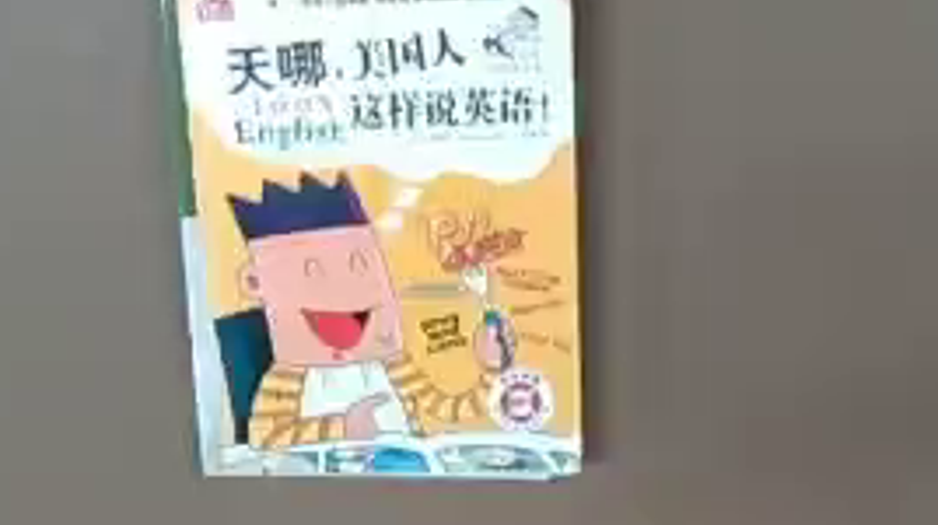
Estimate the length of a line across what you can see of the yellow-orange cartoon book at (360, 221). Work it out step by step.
True size ≈ 18.3 cm
Edges: (183, 227), (579, 215)
Apparent size = √((579 − 183)² + (227 − 215)²) = 396 px
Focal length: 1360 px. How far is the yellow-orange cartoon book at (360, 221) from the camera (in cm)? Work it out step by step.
Distance from the camera = focal length × true size / apparent size = 1360 × 18.3 / 396 = 62.8 cm
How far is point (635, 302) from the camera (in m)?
0.648
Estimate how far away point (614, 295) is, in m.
0.648
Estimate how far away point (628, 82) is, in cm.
61.9
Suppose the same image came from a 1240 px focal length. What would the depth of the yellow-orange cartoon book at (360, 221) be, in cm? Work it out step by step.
Distance from the camera = focal length × true size / apparent size = 1240 × 18.3 / 396 = 57.3 cm
